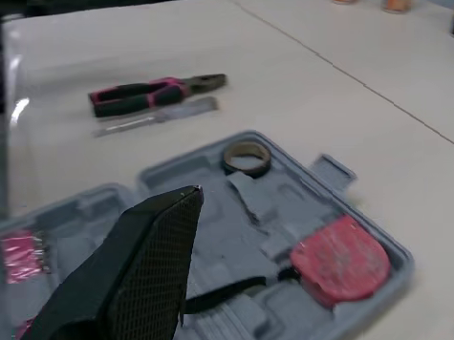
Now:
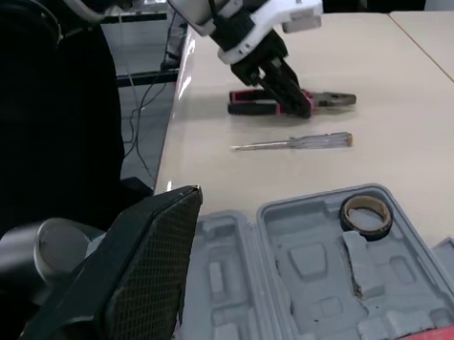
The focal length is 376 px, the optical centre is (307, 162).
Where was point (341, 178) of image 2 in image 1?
[215, 136]
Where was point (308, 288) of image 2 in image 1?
[206, 231]
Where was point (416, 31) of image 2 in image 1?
[257, 8]
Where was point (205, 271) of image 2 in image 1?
[92, 248]
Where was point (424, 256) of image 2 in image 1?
[306, 176]
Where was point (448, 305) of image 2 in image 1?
[334, 207]
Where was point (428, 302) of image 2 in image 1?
[317, 210]
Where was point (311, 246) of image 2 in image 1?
hidden
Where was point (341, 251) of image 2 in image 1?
[230, 193]
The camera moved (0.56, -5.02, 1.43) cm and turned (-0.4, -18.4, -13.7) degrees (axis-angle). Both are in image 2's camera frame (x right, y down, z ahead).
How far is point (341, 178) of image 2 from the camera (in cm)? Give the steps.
Same point in image 1: (215, 136)
Lens distortion: small
Without the rotation = (215, 136) rotated by (0.4, 18.4, 13.7) degrees = (345, 128)
Parallax in y = 128 - 178 = -50 px
Pixels from centre = 128 - 162 = -34 px
Depth = (focal length * move down - pixels from centre * move ahead) / parallax = (376 * (-5.02) - (-34) * 1.43) / (-50) = (-1887.52 - (-48.62)) / (-50) = -1838.9 / (-50) = 36.8 cm
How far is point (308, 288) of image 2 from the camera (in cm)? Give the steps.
Same point in image 1: (206, 231)
Lens distortion: small
Without the rotation = (206, 231) rotated by (0.4, 18.4, 13.7) degrees = (316, 215)
Parallax in y = 215 - 288 = -73 px
Pixels from centre = 215 - 162 = 53 px
Depth = (focal length * move down - pixels from centre * move ahead) / parallax = (376 * (-5.02) - 53 * 1.43) / (-73) = (-1887.52 - 75.79) / (-73) = -1963.31 / (-73) = 26.9 cm
